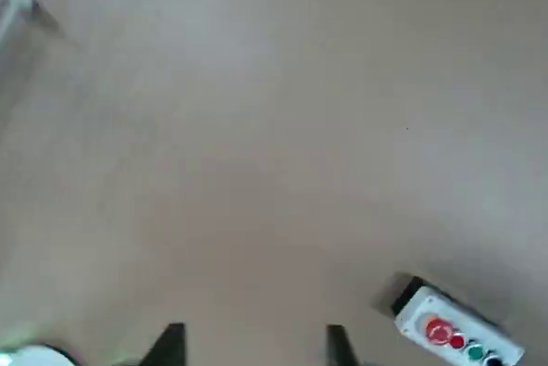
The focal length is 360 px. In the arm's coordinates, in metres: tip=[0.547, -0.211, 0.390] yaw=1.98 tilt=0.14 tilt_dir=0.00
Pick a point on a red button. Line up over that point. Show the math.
Red button: pixel (438, 330)
Where the gripper would land: (290, 189)
Gap right in the picture ~ 0.206 m
Gap up in the picture ~ -0.182 m
Picture right, in the arm's axes = (cos(yaw), sin(yaw)) = (cos(1.98), sin(1.98)) = (-0.398, 0.917)
Picture up, in the arm's axes = (-sin(yaw), cos(yaw)) = (-0.917, -0.398)
Move = gap right * picture right + gap up * picture up = 0.206 * (-0.398, 0.917) + (-0.182) * (-0.917, -0.398) = (0.085, 0.261) m
Target = tip + move = (0.547, -0.211) + (0.085, 0.261) = (0.632, 0.050) m
Distance to move = sqrt(0.085**2 + 0.261**2) = 0.274 m
Lined up before the move (within 0.02 m)? 0.274 >= 0.02, so no
